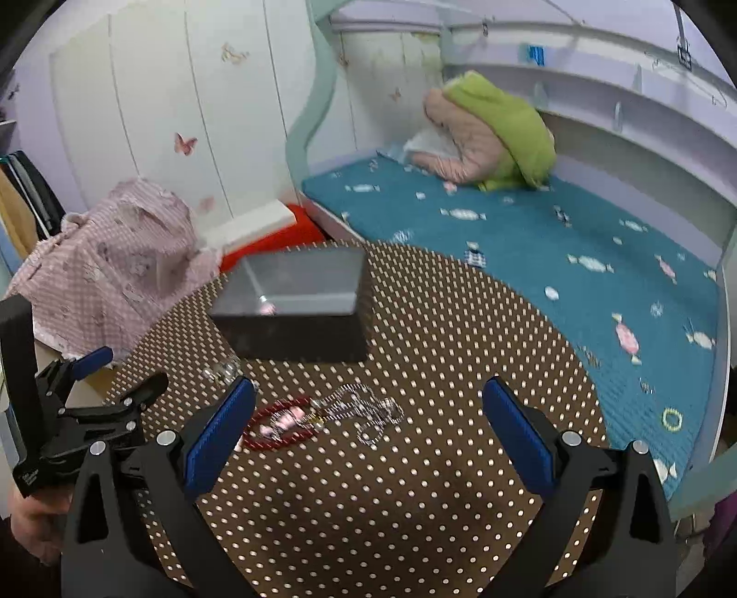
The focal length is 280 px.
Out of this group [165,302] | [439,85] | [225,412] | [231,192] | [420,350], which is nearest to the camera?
[225,412]

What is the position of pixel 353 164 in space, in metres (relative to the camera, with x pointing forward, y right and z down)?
(1.527, -0.086, -0.785)

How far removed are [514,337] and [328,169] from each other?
4.974ft

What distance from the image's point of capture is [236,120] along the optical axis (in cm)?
108.7

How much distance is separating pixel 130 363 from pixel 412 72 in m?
1.94

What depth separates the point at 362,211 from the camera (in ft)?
3.59

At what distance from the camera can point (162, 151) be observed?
965 mm

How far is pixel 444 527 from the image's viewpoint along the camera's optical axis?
143 mm

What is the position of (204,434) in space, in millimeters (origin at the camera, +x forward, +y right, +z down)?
(68, -49, 41)

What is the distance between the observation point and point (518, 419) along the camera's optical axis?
0.08 m

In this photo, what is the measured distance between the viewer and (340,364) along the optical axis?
261 millimetres

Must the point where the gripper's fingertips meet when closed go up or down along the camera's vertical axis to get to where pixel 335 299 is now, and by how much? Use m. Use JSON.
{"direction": "up", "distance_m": 0.037}

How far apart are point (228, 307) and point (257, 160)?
133.6 centimetres

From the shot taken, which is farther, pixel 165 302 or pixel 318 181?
pixel 318 181

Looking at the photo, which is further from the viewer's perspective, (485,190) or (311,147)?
(311,147)

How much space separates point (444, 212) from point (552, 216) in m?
0.45

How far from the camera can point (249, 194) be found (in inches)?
53.44

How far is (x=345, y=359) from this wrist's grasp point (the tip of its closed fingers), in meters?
0.13

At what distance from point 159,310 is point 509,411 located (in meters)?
0.95

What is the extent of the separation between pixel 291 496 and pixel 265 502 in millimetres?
24

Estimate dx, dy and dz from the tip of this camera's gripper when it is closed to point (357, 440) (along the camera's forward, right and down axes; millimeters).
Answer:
(75, -9, 74)

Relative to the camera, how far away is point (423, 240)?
0.89m

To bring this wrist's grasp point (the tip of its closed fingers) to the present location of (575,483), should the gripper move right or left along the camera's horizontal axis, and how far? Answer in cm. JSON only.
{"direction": "right", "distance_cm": 5.0}

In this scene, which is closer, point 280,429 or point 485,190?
point 280,429

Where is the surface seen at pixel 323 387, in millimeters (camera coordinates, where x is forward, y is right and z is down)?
(245, -40, 79)

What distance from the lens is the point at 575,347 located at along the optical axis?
0.52m

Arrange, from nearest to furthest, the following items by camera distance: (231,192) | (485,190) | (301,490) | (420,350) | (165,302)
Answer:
(301,490)
(420,350)
(165,302)
(485,190)
(231,192)
